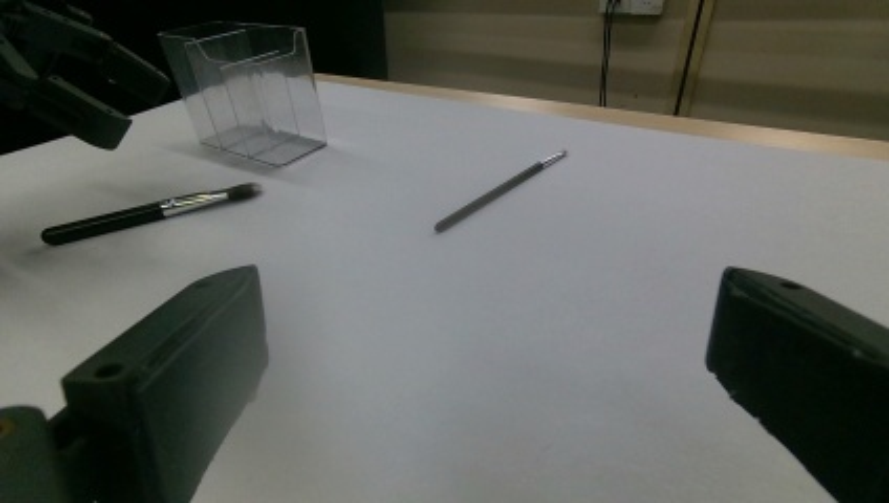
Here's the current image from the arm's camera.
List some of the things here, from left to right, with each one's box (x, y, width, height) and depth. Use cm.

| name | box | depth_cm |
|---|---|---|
| black makeup brush | [42, 182, 220, 63] | 32.6 |
| clear plastic container | [159, 21, 168, 145] | 35.1 |

